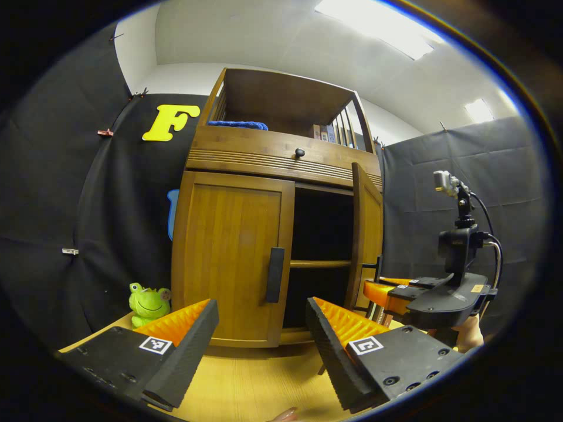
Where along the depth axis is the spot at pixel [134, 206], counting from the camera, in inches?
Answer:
I'd say 27.6 inches.
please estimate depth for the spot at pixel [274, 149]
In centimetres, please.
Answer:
About 47.6 centimetres.
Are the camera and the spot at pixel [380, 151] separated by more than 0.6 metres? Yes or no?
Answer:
Yes
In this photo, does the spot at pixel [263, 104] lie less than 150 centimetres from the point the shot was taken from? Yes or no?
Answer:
Yes
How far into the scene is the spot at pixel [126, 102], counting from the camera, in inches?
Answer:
Estimated at 29.1 inches.
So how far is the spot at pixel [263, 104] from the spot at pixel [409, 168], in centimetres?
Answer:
Somewhere around 121.4 centimetres.
